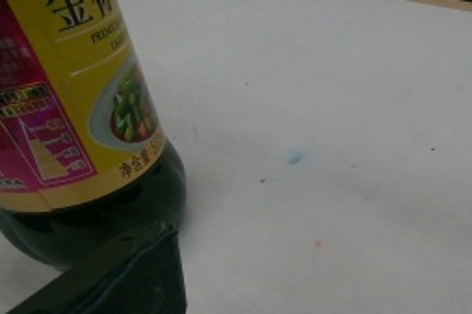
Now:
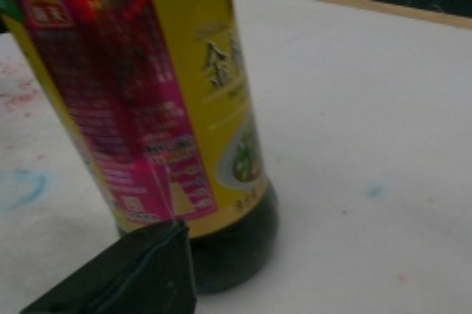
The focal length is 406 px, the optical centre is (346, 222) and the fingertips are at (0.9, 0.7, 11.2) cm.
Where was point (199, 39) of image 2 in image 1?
out of view
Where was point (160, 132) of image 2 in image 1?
[1, 77]
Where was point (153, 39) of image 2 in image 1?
out of view
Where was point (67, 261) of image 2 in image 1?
out of view
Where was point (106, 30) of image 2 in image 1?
out of view
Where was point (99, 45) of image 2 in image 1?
out of view
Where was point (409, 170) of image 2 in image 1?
[333, 136]
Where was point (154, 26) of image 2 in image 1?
out of view
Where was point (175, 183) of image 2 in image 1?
[35, 140]
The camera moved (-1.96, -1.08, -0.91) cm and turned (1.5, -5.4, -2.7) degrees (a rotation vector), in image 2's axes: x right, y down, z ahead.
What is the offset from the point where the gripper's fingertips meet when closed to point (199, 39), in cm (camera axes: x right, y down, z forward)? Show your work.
Same point in image 1: out of view, so can't triangulate
Depth ≈ 11.0 cm
Right of the camera = (x − centre x) × depth / focal length = (199 − 346) × 11.0 / 406 = -4.0 cm
Down from the camera = (y − centre y) × depth / focal length = (39 − 222) × 11.0 / 406 = -5.0 cm
From the fingertips = (right, down, depth) − fingertips = (-4.0, -5.0, 11.0) − (0.9, 0.7, 11.2) = (-4.9, -5.7, -0.2) cm
Between the fingers? no
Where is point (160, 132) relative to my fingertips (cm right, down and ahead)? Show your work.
Same point in image 1: (1, 77)
Lens distortion: small
Corrected for the turn = (1, 77) rotated by (-1.5, 5.4, 2.7) degrees = (71, 84)
Disparity in x = 71 − 160 = -89 px
Pixels from centre = 71 − 346 = -275 px
Depth = (focal length × move right − pixels from centre × move ahead) / disparity = (406 × (-1.96) − (-275) × (-0.91)) / (-89) = (-795.76 − 250.25) / (-89) = -1046.01 / (-89) = 11.8 cm
Right of the camera = (x − centre x) × depth / focal length = (160 − 346) × 11.8 / 406 = -5.4 cm
Down from the camera = (y − centre y) × depth / focal length = (132 − 222) × 11.8 / 406 = -2.6 cm
From the fingertips = (right, down, depth) − fingertips = (-5.4, -2.6, 11.8) − (0.9, 0.7, 11.2) = (-6.3, -3.3, 0.6) cm
Between the fingers? no
